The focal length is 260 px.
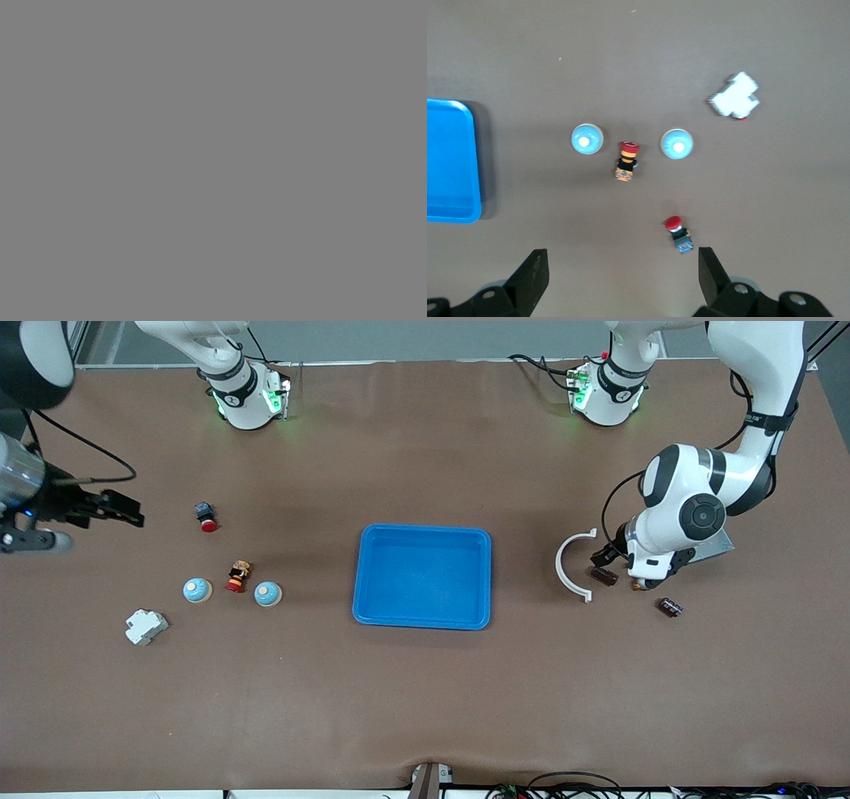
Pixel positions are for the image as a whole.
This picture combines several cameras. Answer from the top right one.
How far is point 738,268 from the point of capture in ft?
1.975

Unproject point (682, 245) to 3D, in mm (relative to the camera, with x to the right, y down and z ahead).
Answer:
(95, 188, 560)

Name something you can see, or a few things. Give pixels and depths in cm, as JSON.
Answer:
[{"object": "brown table", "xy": [691, 53], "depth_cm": 49.3}, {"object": "tray", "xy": [450, 162], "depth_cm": 54.9}, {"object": "red push button", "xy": [677, 235], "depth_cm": 55.8}, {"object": "white block", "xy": [735, 97], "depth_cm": 47.9}]

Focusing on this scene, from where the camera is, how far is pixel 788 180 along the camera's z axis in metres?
0.549

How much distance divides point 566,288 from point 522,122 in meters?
0.410

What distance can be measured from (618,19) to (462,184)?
19.00 inches

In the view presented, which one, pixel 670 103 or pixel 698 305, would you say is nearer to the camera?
pixel 670 103

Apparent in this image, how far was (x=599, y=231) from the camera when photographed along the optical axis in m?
0.585

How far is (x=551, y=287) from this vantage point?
2.045 ft

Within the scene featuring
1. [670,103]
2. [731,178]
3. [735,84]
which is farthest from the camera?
[731,178]

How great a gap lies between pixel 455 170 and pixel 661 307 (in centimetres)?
57.6

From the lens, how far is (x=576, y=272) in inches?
24.08

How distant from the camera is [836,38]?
0.481 metres

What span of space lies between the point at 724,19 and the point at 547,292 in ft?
2.376

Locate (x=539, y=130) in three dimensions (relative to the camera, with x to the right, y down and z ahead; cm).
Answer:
(-20.9, -6.1, 53.3)

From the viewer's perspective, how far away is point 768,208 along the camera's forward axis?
56.5cm

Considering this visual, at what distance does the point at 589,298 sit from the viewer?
62.9 cm

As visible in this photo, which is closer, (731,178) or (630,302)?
(731,178)
